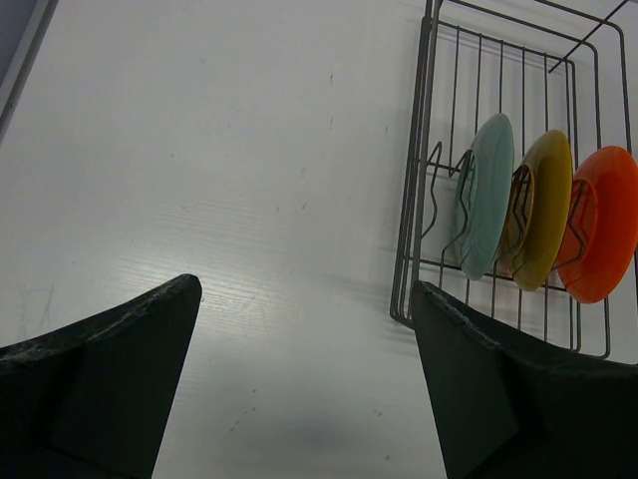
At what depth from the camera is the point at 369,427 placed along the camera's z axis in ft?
1.189

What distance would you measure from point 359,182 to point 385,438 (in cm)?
25.3

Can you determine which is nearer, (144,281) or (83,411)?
(83,411)

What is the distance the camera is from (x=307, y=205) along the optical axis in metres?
0.402

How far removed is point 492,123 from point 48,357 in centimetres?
34.2

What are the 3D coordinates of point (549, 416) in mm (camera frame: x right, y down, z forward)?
(36, 27, 61)

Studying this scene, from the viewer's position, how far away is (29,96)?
14.79 inches

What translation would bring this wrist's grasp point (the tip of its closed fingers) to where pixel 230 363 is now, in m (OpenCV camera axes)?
(-0.074, 0.092, 0.204)

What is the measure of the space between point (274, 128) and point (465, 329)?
35.9 centimetres

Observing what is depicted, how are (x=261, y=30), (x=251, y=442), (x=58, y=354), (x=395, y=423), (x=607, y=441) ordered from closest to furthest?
(x=607, y=441)
(x=58, y=354)
(x=251, y=442)
(x=395, y=423)
(x=261, y=30)

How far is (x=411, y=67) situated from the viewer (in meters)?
0.464

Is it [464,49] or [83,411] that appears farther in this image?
[464,49]

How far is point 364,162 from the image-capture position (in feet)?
1.392

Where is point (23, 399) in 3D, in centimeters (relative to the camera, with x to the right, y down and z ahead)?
(-4.8, 2.5, 6.3)

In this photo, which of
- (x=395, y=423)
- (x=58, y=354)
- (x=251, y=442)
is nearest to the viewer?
(x=58, y=354)

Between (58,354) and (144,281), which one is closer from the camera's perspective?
(58,354)

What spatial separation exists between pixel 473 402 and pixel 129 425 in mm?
85

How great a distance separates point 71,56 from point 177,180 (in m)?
0.170

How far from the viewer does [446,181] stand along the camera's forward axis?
43.7 cm

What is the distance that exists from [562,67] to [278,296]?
18.70 inches

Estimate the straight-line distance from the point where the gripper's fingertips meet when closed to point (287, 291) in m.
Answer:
0.231

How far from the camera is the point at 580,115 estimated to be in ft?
1.624

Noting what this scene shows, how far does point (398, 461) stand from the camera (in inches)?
14.17

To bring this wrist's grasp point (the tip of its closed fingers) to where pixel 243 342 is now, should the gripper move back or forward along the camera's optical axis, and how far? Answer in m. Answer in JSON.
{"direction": "forward", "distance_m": 0.210}

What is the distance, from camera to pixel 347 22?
46.3 cm

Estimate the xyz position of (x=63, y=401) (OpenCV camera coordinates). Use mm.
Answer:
(-48, 30, 73)

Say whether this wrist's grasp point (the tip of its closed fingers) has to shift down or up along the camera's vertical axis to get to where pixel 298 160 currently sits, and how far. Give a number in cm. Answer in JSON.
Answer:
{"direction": "up", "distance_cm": 10.4}
